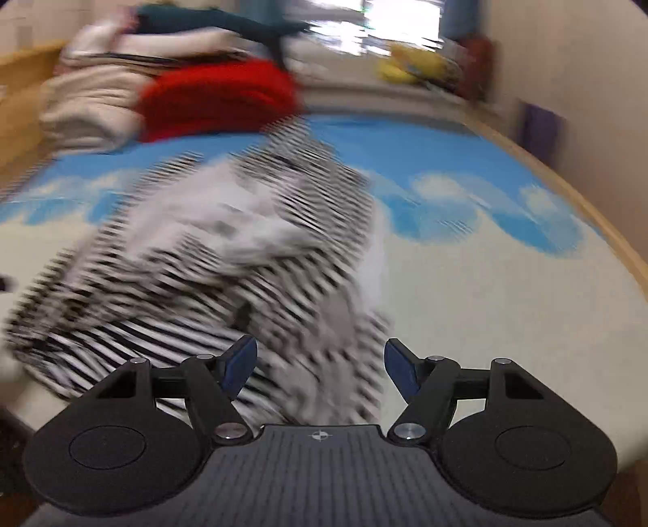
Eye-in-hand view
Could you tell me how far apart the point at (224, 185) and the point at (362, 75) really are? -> 118.5cm
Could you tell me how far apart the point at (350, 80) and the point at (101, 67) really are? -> 110.5cm
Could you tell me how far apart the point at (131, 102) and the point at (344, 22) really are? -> 163.5cm
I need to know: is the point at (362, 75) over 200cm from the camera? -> No
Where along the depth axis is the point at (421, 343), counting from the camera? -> 34.2cm
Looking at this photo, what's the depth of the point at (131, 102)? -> 84.3cm
